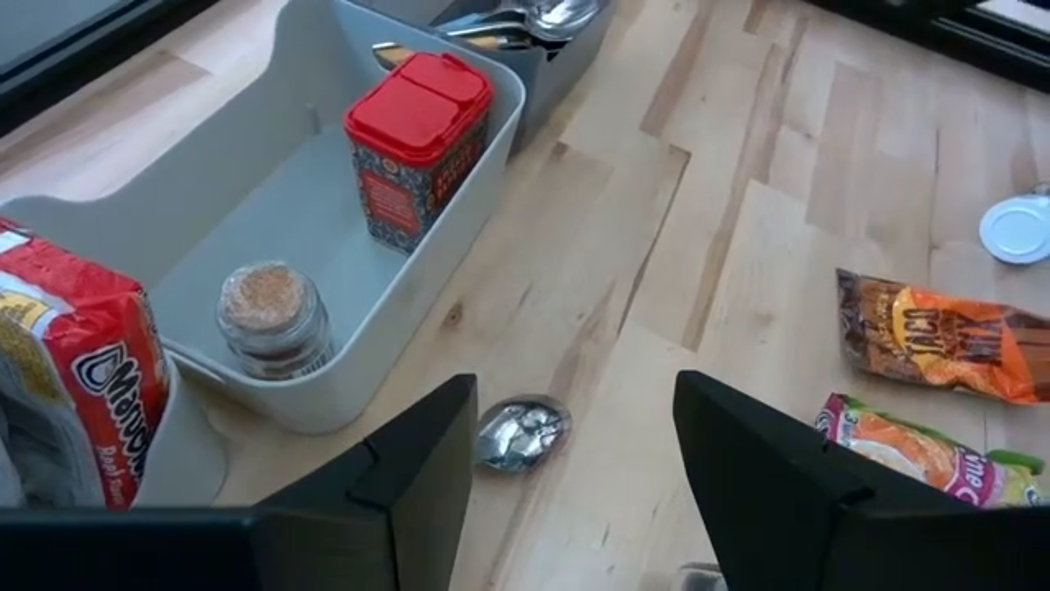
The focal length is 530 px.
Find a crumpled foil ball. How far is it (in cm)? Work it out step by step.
Pixel: (522, 435)
Opposite edges: (522, 396), (522, 471)
Size in the image = 471 - 396 = 75 px
Actual size ≈ 3.6 cm
Distance from the camera = focal length · actual size / size in the image = 530 · 3.6 / 75 = 25.4 cm
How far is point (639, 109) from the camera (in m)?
0.394
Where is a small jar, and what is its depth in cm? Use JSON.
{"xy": [269, 312], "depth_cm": 20.0}
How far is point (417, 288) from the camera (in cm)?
22.9
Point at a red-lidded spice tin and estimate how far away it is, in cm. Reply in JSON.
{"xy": [409, 148], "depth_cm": 22.6}
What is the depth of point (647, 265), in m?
0.320
